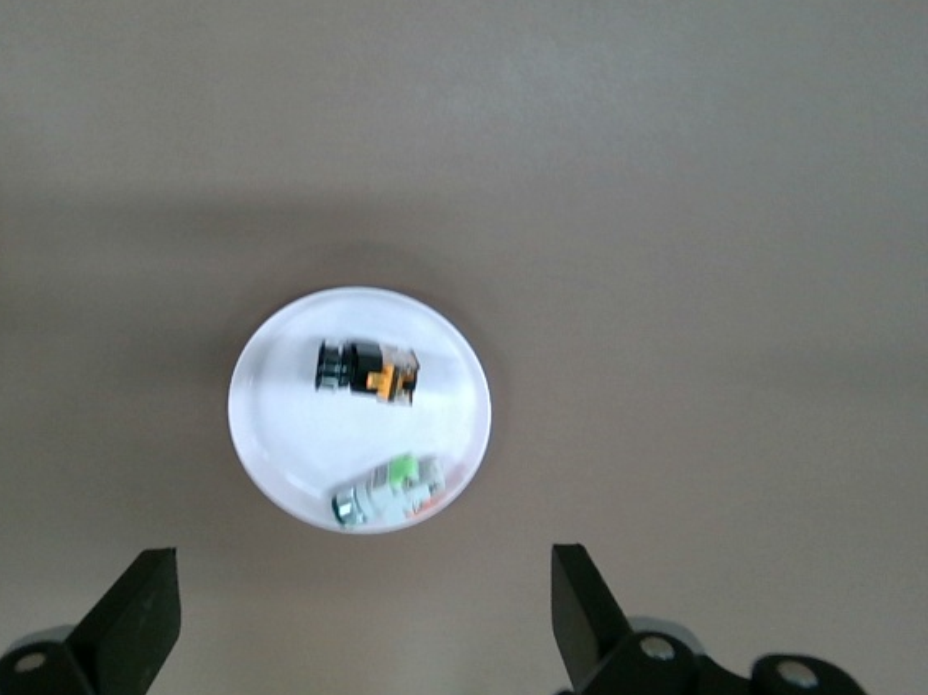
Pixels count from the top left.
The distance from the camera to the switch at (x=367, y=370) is 41.4 cm.
